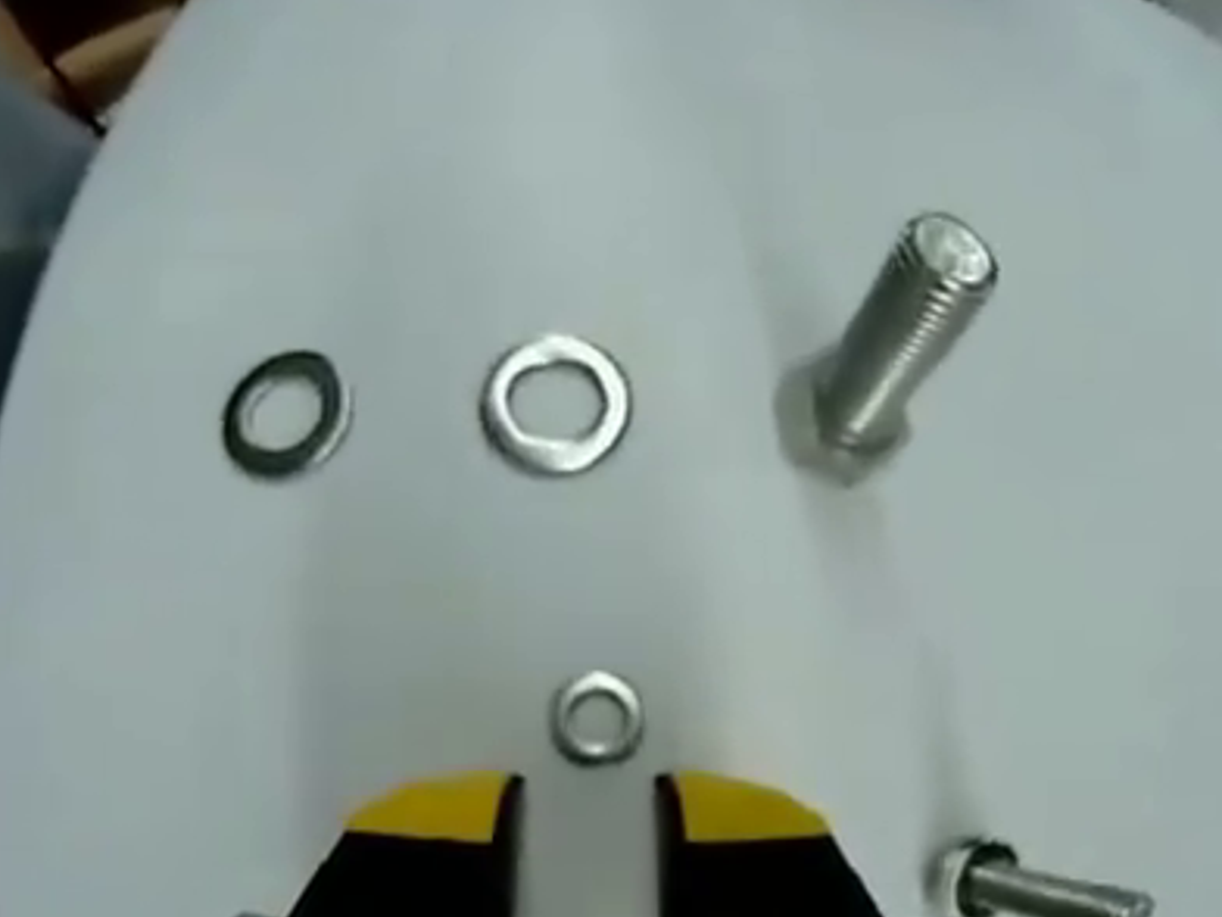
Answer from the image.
(1) With x counting up from the image's left edge, would assigning the small washer at [593, 718]'s x to the large upright bolt at [902, 344] by mistake give an x that is too large or too small?
[a] too small
[b] too large
Solution: [a]
(2) Would denying that the small bolt at [1045, 899] is to the right of the small washer at [593, 718] be a mistake?
[a] no
[b] yes
Solution: [b]
